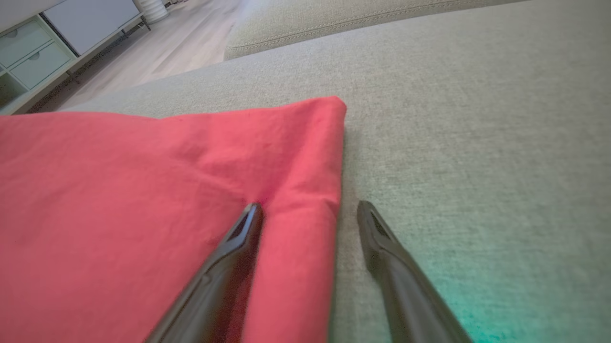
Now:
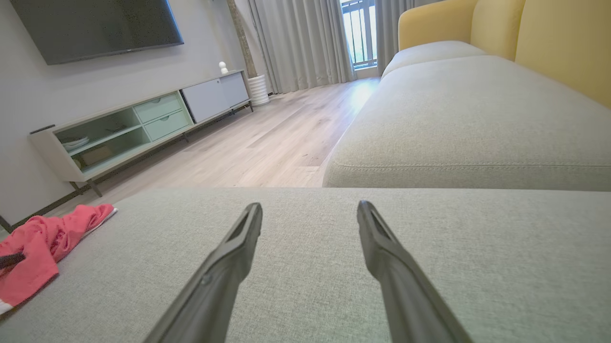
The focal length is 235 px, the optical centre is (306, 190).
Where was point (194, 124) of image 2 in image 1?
[78, 57]
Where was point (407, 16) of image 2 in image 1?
out of view
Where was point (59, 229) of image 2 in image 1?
out of view
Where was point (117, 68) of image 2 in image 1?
out of view
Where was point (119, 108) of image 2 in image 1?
out of view
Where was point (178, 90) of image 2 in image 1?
[38, 15]
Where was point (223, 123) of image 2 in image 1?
[116, 50]
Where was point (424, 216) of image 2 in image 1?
[290, 53]
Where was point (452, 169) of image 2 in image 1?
[341, 27]
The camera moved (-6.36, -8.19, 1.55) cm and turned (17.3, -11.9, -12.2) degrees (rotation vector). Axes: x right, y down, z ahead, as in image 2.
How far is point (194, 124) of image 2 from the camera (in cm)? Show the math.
In image 1: (78, 57)
Lens distortion: too large to triangulate
Depth by eye ≈ 218.9 cm
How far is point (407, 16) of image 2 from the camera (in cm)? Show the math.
In image 1: out of view, so can't triangulate
Depth by eye ≈ 207.2 cm
